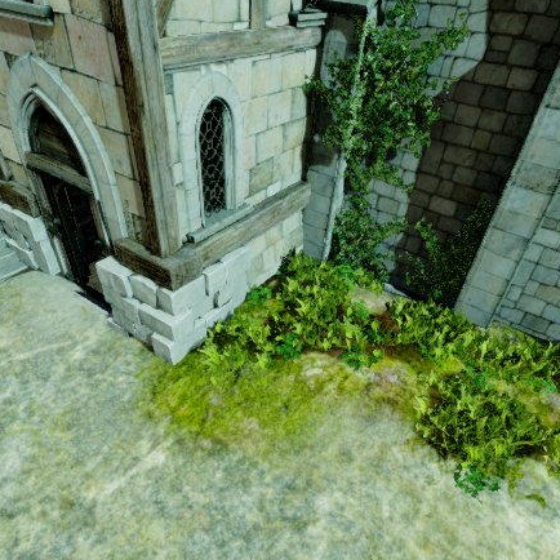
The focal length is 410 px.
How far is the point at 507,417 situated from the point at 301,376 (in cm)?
321

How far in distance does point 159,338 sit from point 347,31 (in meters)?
6.04

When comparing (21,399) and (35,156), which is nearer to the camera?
(21,399)

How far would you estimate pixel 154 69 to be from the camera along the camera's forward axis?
16.6 feet

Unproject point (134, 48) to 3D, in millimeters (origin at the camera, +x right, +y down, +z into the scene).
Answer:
(-1583, -2505, 4763)

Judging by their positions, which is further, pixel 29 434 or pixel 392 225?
pixel 392 225

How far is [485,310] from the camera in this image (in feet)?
25.4

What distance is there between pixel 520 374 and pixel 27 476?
7.54m

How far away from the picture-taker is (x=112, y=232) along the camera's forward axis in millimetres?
6851

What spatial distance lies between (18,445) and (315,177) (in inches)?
276

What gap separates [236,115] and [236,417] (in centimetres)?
466

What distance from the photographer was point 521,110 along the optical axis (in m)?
6.76

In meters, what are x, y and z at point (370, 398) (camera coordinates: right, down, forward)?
(1.45, 1.90, 6.41)

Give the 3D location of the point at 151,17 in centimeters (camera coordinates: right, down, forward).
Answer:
(-140, -285, 480)

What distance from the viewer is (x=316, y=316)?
7345 mm

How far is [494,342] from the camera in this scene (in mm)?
7248

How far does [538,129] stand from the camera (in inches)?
247

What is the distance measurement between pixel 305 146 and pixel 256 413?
5.43 m

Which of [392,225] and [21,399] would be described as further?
[392,225]

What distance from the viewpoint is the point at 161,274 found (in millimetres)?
6263

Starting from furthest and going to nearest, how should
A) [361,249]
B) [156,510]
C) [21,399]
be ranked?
[361,249], [21,399], [156,510]

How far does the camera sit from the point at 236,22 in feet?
19.6

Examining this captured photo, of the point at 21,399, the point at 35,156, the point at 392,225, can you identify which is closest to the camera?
the point at 21,399
